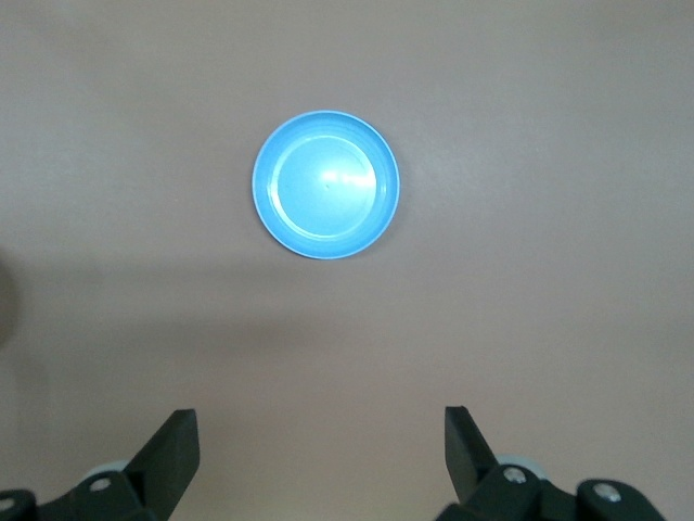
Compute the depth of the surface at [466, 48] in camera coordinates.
0.57m
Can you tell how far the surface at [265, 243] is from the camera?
0.59m
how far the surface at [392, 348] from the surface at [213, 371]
0.26m
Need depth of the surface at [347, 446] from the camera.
0.63m
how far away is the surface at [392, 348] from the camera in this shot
0.61m
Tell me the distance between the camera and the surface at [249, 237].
0.59m
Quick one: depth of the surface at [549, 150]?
0.59m
